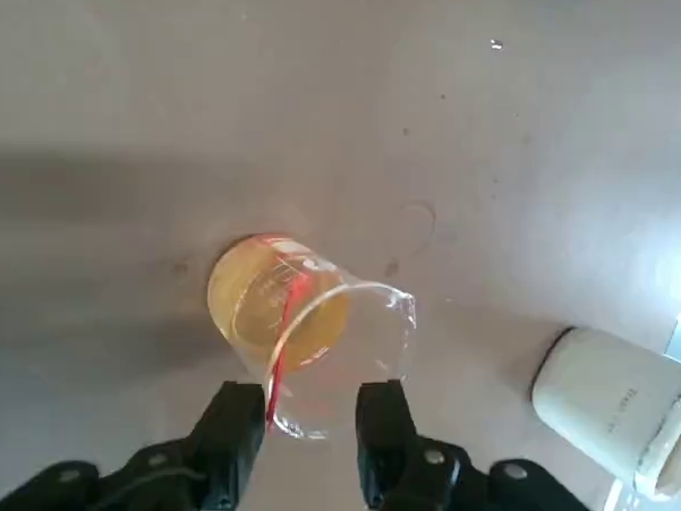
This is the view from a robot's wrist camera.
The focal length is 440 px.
How much farther off is the measuring cup @ (314,326) than the orange solution @ (274,307)?
5 cm farther.
The surface at (673,179) closer than the surface at (102,87)?
No.
How far back from the lens is the surface at (76,355)?
22 cm from the camera.
